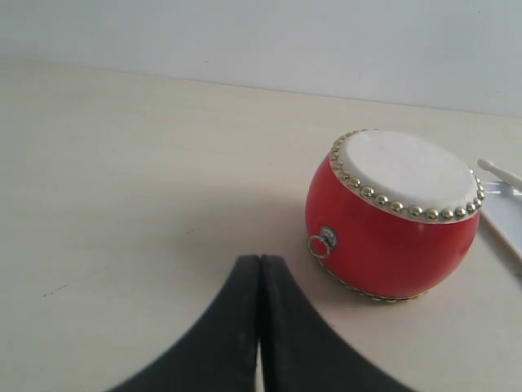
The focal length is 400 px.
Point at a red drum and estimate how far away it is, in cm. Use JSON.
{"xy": [394, 203], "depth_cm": 28.5}
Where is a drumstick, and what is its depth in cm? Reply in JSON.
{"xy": [486, 165], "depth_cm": 52.8}
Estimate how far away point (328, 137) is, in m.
0.574
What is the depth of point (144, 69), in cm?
66.0
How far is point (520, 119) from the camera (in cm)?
73.5
